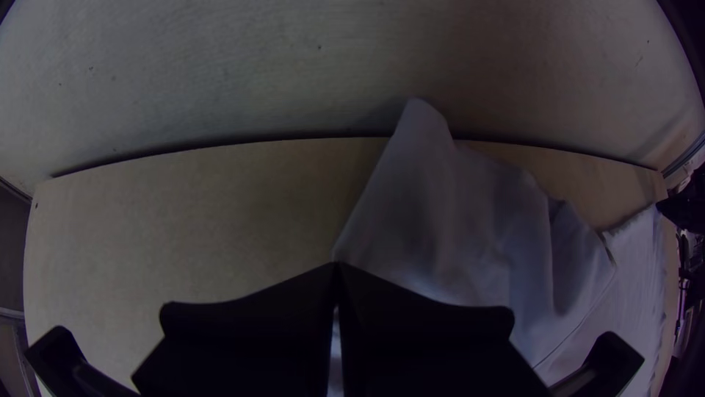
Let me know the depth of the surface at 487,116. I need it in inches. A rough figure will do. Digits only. 6
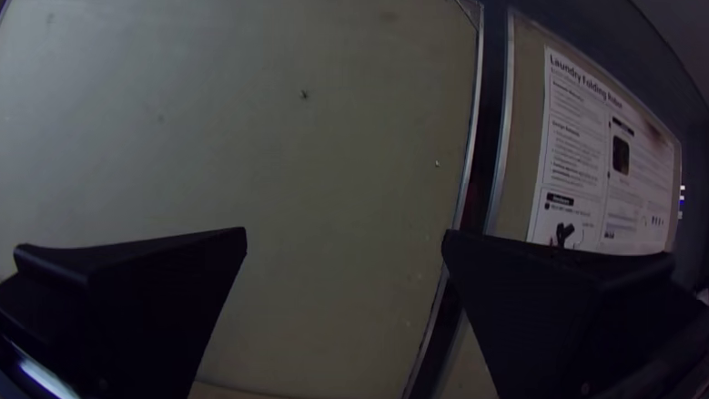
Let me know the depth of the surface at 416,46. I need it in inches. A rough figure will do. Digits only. 25
